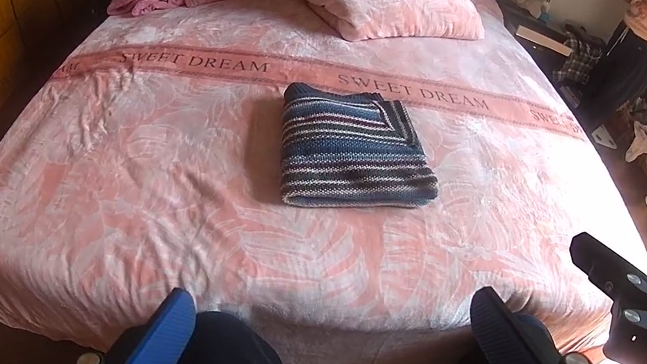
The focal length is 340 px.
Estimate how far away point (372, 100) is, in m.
0.675
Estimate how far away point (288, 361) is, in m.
0.538
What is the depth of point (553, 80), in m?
1.949
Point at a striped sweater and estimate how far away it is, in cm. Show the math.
Position in the image: (356, 149)
Edges: (281, 145), (421, 146)
Size in pixels = √((421 − 281)² + (146 − 145)²) = 140 px
Real size ≈ 25.1 cm
Depth = focal length × real size ÷ size in pixels = 340 × 25.1 ÷ 140 = 61.0 cm
